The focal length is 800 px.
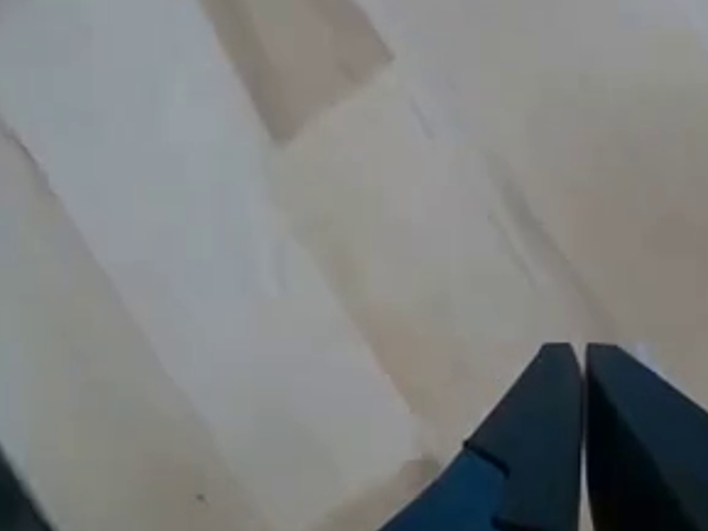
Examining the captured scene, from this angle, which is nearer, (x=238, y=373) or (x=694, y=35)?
(x=694, y=35)

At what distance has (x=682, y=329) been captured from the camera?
0.466ft

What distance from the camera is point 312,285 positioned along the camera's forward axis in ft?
0.558

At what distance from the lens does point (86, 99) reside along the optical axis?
18.4 cm

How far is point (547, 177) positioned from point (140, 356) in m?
0.099

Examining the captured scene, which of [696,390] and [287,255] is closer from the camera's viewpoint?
[696,390]

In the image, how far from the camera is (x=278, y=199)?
17.0cm

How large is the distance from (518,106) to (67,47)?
100 millimetres

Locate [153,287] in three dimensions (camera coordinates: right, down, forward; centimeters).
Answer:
(-4.2, 0.5, 18.5)

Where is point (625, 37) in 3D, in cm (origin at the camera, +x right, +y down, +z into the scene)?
(5.0, -4.2, 13.8)

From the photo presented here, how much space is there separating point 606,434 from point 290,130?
10.5cm

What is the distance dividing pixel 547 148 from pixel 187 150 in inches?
3.02

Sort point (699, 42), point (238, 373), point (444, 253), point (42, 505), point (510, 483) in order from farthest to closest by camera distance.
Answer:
point (42, 505)
point (238, 373)
point (444, 253)
point (699, 42)
point (510, 483)

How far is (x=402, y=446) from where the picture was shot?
0.168 m

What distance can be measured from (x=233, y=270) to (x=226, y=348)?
17mm

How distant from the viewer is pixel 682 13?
13.4cm

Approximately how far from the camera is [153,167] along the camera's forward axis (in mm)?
180

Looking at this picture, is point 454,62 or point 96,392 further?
point 96,392

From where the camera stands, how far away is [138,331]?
7.40 inches

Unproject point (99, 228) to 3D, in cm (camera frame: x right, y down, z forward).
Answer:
(-5.4, -0.8, 18.8)

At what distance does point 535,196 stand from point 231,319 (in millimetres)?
71

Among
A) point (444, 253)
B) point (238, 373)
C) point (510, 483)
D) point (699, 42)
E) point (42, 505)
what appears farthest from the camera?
point (42, 505)

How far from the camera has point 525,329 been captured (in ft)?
0.505
